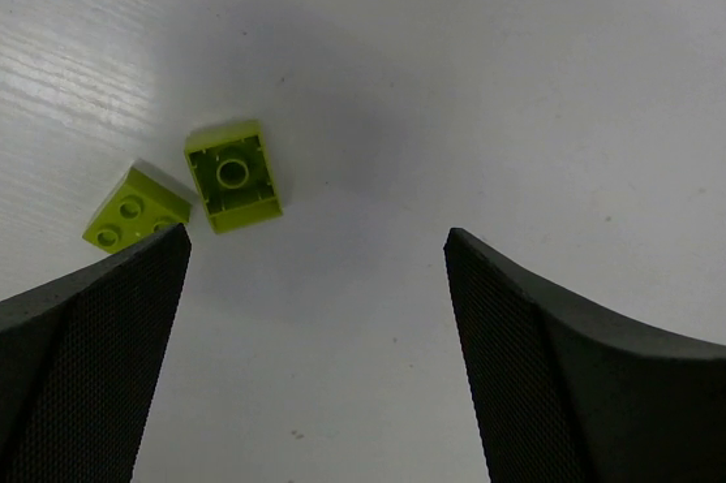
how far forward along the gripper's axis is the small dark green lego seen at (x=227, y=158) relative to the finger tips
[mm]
56 mm

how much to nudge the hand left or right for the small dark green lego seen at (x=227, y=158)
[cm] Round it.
Left: 4 cm

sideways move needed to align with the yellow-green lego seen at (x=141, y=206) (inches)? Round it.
Left: 3 in

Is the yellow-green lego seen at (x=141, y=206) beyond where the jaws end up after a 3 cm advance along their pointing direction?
Yes

